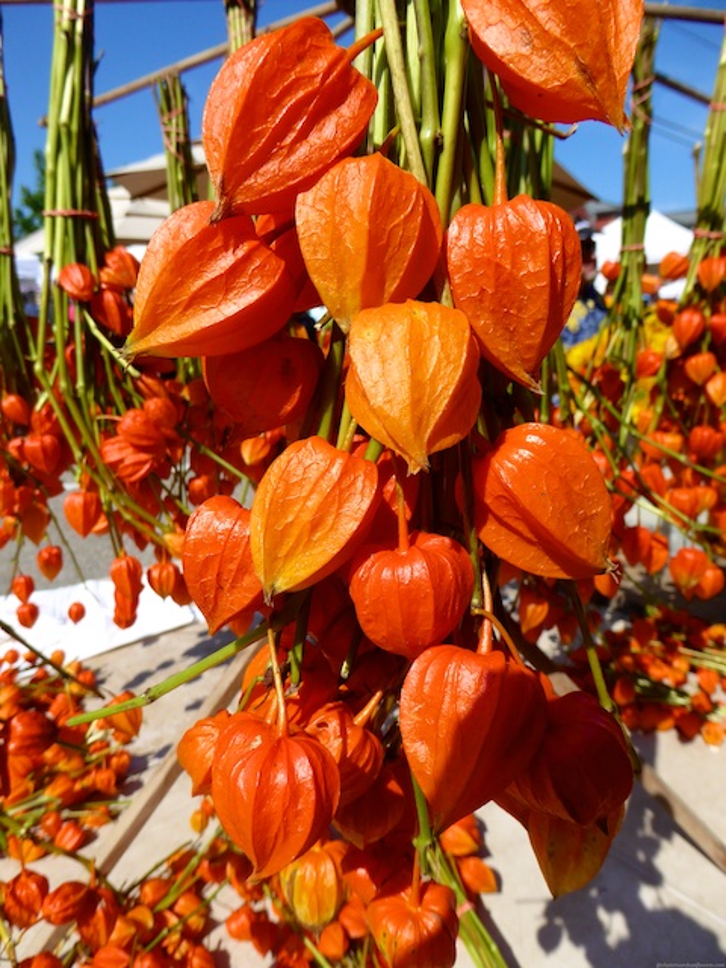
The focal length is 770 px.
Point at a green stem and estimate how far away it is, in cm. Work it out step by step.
Location: (177, 678)
Opposite edges: (68, 725), (266, 628)
Size in the image = √((266 - 68)² + (725 - 628)²) = 220 px
True size ≈ 6.3 cm
Distance = focal length × true size / size in the image = 770 × 6.3 / 220 = 22.1 cm
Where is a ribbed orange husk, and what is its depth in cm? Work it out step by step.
Location: (282, 117)
Opposite edges: (221, 212), (331, 35)
Size in the image = √((331 - 221)² + (212 - 35)²) = 208 px
True size ≈ 5.6 cm
Distance = focal length × true size / size in the image = 770 × 5.6 / 208 = 20.7 cm
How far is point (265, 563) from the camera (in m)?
0.203
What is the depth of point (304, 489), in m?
0.203
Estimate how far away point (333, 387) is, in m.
0.222
